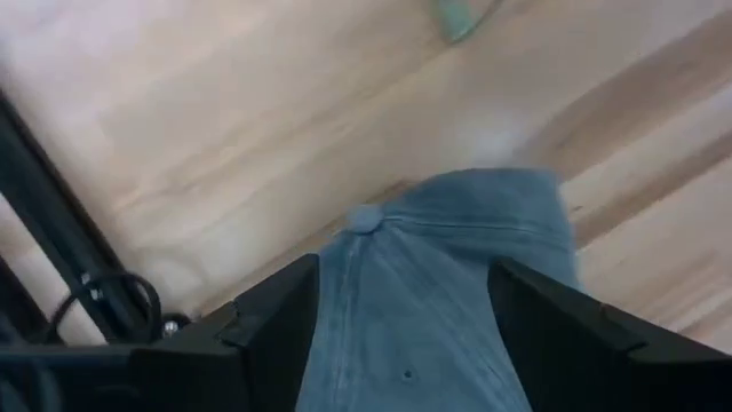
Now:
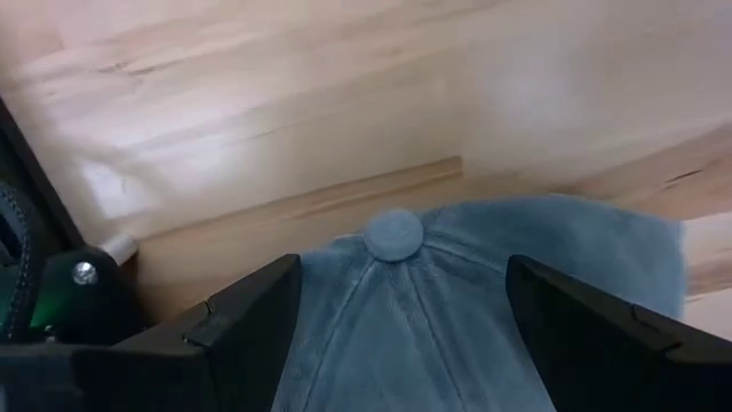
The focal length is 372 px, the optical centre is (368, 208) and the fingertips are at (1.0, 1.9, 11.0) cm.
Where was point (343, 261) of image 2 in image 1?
[340, 244]
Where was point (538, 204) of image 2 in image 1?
[453, 177]
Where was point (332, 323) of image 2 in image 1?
[344, 287]
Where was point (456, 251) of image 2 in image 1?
[406, 218]
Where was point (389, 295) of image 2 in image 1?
[373, 253]
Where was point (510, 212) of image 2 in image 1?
[437, 187]
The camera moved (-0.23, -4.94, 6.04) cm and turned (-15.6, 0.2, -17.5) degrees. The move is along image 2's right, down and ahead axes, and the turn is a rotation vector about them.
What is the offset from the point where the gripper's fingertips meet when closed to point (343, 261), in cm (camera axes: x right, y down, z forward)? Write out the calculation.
In image 1: (340, 244)
Lens distortion: small
Corrected for the turn = (340, 244) rotated by (15.6, -0.2, 17.5) degrees = (344, 133)
Shift in y = 133 - 261 = -128 px
Pixels from centre = 133 - 208 = -75 px
Depth = (focal length × move down - pixels from centre × move ahead) / shift = (372 × (-4.94) - (-75) × 6.04) / (-128) = (-1837.68 - (-453)) / (-128) = -1384.68 / (-128) = 10.8 cm
Right of the camera = (x - centre x) × depth / focal length = (343 - 368) × 10.8 / 372 = -0.7 cm
Down from the camera = (y - centre y) × depth / focal length = (261 - 208) × 10.8 / 372 = 1.5 cm
Offset = (right, down, depth) - fingertips = (-0.7, 1.5, 10.8) - (1.0, 1.9, 11.0) = (-1.7, -0.4, -0.2) cm
Between the fingers? yes
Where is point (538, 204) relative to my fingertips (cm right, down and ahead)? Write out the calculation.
In image 1: (453, 177)
Lens distortion: small
Corrected for the turn = (453, 177) rotated by (15.6, -0.2, 17.5) degrees = (478, 101)
Shift in y = 101 - 204 = -103 px
Pixels from centre = 101 - 208 = -107 px
Depth = (focal length × move down - pixels from centre × move ahead) / shift = (372 × (-4.94) - (-107) × 6.04) / (-103) = (-1837.68 - (-646.28)) / (-103) = -1191.4 / (-103) = 11.6 cm
Right of the camera = (x - centre x) × depth / focal length = (538 - 368) × 11.6 / 372 = 5.3 cm
Down from the camera = (y - centre y) × depth / focal length = (204 - 208) × 11.6 / 372 = -0.1 cm
Offset = (right, down, depth) - fingertips = (5.3, -0.1, 11.6) - (1.0, 1.9, 11.0) = (4.3, -2.0, 0.6) cm
Between the fingers? maybe
